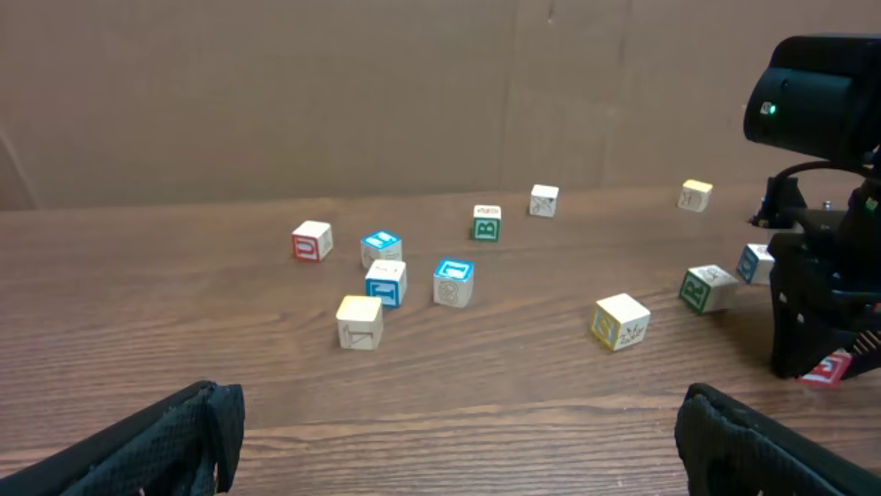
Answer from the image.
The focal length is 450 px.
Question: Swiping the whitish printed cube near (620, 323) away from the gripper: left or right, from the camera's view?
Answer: right

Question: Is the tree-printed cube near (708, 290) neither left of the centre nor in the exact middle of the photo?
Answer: yes

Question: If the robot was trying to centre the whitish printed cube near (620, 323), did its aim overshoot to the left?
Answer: yes

